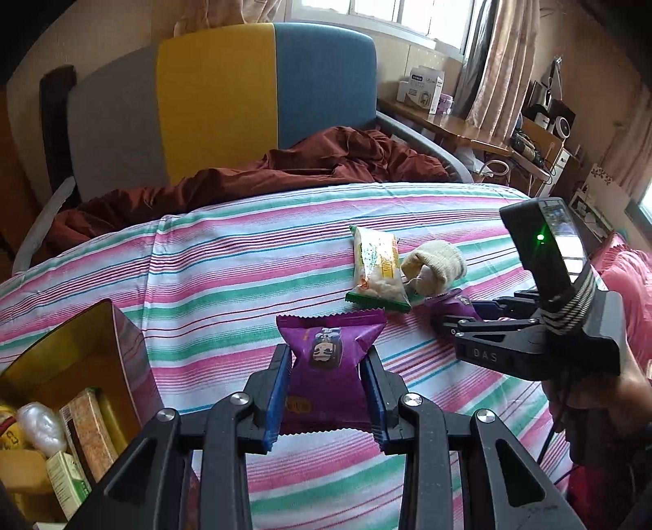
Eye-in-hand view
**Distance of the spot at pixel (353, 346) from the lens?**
10.1 cm

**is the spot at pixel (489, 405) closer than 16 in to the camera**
yes

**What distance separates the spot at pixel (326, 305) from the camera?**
22.9 cm

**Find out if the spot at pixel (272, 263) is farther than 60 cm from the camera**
no

